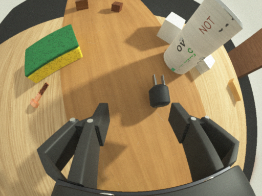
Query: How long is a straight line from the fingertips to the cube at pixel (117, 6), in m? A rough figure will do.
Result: The cube at pixel (117, 6) is 0.23m away.
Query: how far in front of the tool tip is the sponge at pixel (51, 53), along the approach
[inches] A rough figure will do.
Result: Something like 1in.
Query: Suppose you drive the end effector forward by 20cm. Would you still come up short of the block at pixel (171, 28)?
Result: no
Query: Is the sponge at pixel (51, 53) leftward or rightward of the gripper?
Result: Left, judging by the image.
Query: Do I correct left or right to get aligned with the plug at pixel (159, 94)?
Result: Going by the photo, right.
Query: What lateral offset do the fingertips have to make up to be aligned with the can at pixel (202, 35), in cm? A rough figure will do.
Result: Best guess: 7cm to the right.
